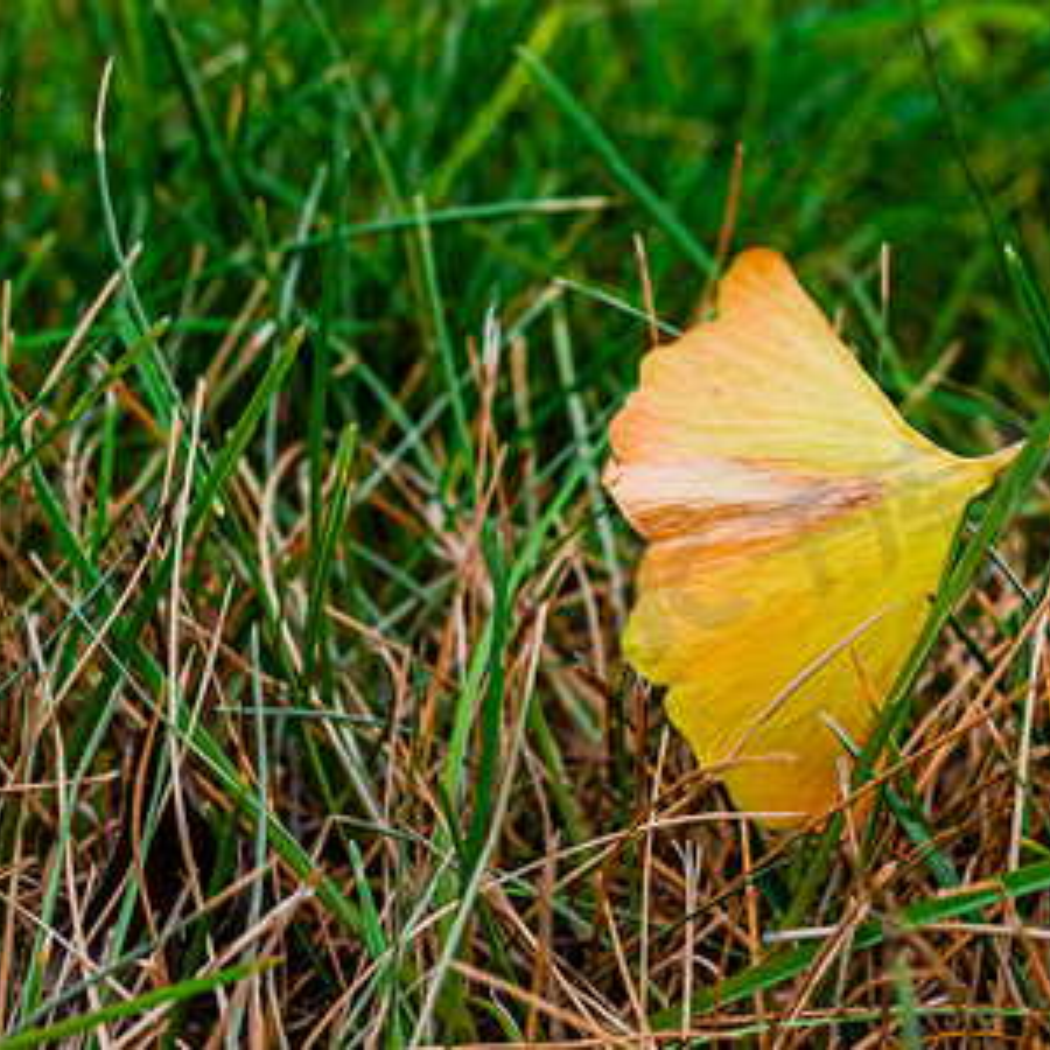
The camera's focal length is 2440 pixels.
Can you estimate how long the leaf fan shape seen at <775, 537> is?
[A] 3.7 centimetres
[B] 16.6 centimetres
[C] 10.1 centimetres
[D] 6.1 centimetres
D
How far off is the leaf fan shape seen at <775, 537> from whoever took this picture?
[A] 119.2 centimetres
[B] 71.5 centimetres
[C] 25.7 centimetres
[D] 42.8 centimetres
C
